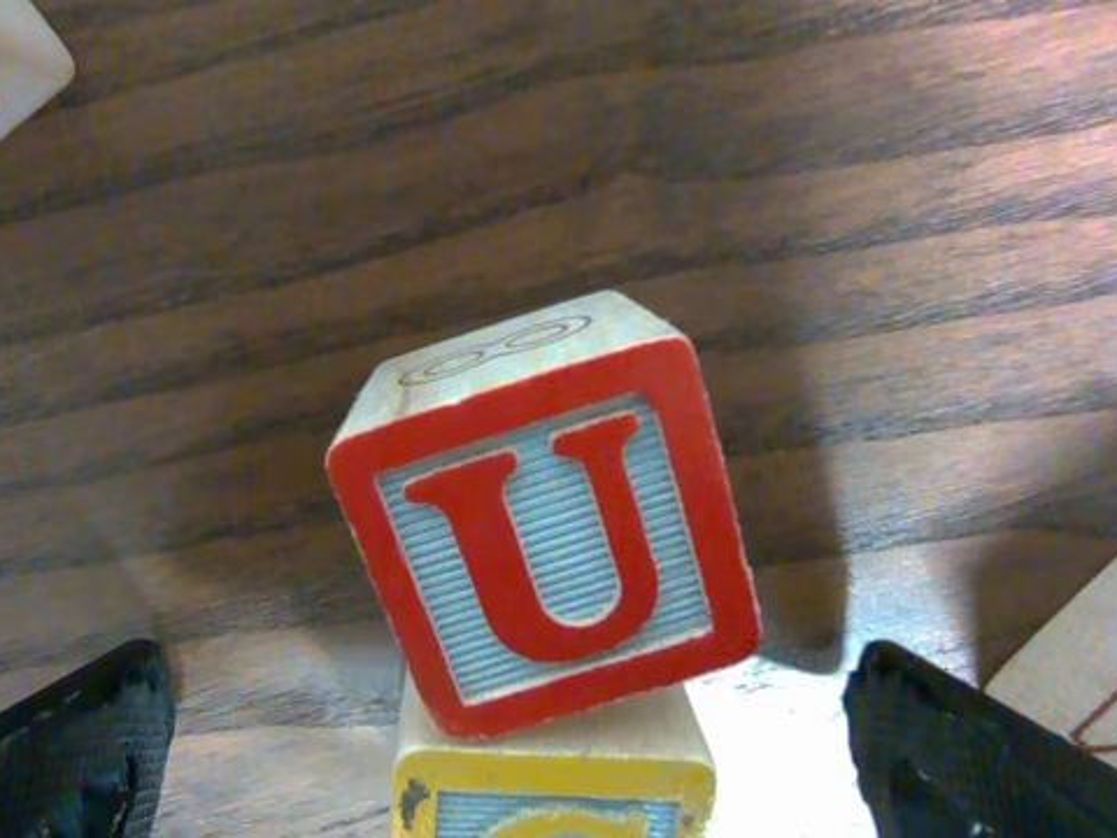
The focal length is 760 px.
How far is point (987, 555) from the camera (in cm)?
9.8
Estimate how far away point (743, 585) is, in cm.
6.3
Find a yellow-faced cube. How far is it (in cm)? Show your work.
Pixel: (557, 792)
Edge pixels: (396, 760), (713, 760)
Size in the image = 713 - 396 = 317 px
Real size ≈ 2.8 cm
Depth = focal length * real size / size in the image = 760 * 2.8 / 317 = 6.7 cm
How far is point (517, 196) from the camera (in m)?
0.084
